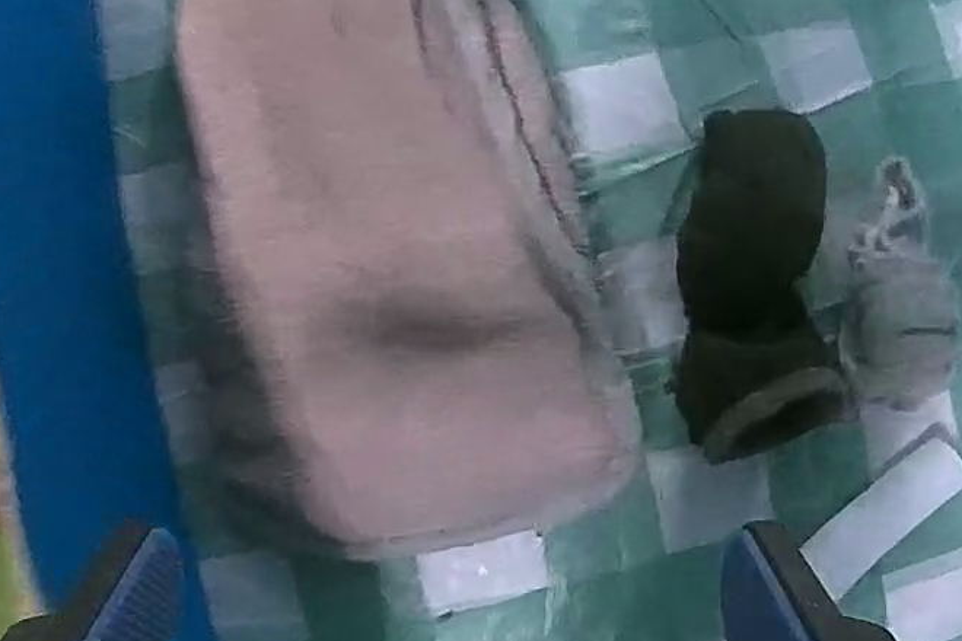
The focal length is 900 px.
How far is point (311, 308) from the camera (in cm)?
20.8
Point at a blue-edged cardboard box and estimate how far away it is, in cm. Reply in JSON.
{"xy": [28, 184], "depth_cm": 17.0}
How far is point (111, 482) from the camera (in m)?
0.184
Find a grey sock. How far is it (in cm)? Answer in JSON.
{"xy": [895, 303], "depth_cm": 21.9}
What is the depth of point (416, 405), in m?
0.215
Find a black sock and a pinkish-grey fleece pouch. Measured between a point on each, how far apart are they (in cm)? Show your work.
Black sock: at (749, 287), depth ≈ 22.5 cm
Pinkish-grey fleece pouch: at (379, 216), depth ≈ 21.2 cm
Difference in the image plane ≈ 9.7 cm
Depth difference = 22.5 − 21.2 = 1.3 cm
Straight-line distance = √(difference in the image plane² + depth difference²) = √(9.7² + 1.3²) = 9.8 cm
